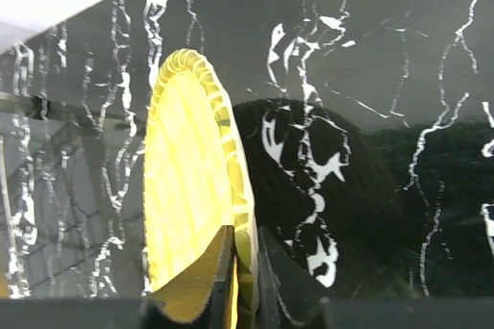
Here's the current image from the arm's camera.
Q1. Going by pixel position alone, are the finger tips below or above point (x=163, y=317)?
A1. Above.

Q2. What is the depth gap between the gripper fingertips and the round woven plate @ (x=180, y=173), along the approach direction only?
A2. About 0.068 meters.

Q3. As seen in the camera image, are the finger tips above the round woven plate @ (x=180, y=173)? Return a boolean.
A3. False.

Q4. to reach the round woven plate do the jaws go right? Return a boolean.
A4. False

